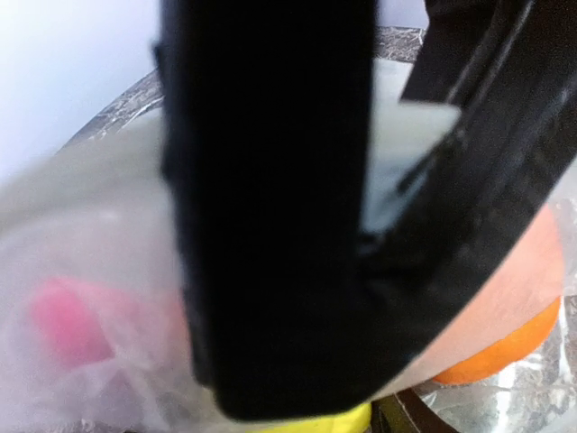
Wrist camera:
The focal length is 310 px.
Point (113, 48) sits 461 mm from the camera.
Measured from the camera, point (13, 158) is 354 mm away.
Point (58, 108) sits 403 mm from the camera.
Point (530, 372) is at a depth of 104 mm.
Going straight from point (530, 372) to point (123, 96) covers 606 mm.
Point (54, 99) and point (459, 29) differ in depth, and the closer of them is point (459, 29).
